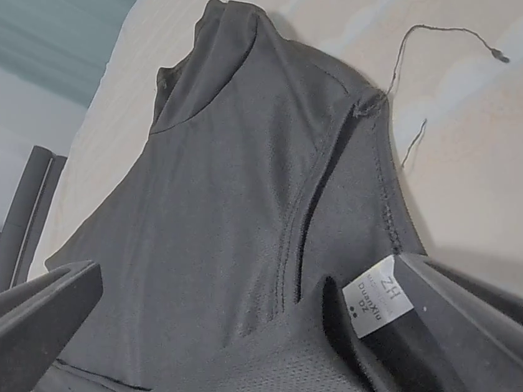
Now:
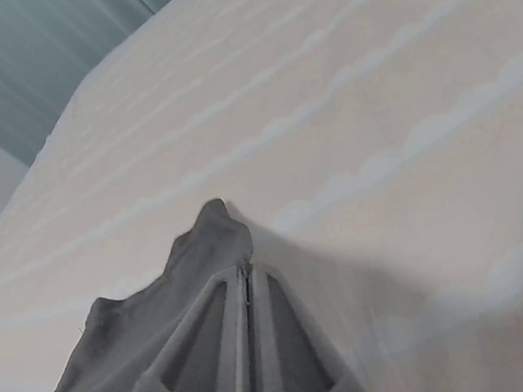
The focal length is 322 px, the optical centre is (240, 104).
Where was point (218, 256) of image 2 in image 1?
[217, 26]
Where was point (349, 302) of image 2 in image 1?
[268, 10]
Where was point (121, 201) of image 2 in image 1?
[169, 48]
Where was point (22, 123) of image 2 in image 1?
[79, 73]
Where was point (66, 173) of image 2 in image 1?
[129, 67]
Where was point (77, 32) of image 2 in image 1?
out of view
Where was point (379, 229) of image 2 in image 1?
out of view
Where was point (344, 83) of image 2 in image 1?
out of view
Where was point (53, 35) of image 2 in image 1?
out of view
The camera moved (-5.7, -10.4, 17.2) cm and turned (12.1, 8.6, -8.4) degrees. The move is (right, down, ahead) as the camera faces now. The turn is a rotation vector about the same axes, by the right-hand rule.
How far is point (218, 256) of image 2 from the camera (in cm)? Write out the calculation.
In image 1: (217, 26)
Lens distortion: too large to triangulate
Estimated depth ≈ 17.5 cm
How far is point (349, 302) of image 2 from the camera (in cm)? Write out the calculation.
In image 1: (268, 10)
Lens distortion: too large to triangulate
Estimated depth ≈ 11.9 cm
